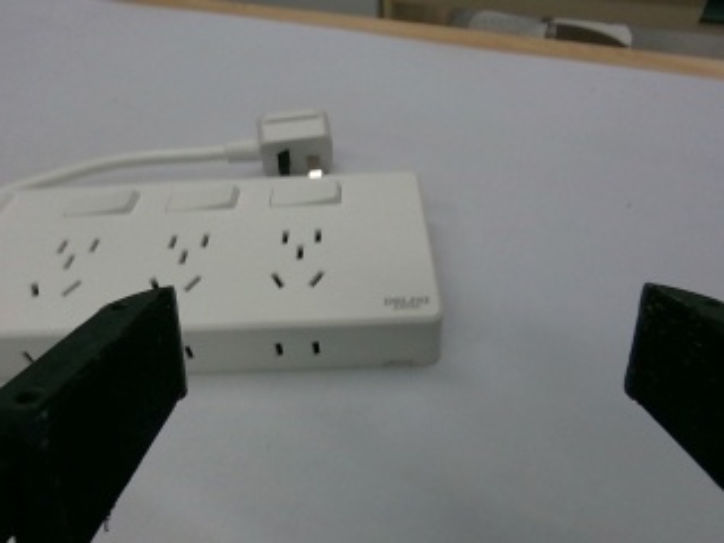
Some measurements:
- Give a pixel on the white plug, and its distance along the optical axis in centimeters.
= <292, 141>, 23.4 cm
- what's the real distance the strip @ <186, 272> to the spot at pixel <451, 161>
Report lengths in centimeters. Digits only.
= 15.6
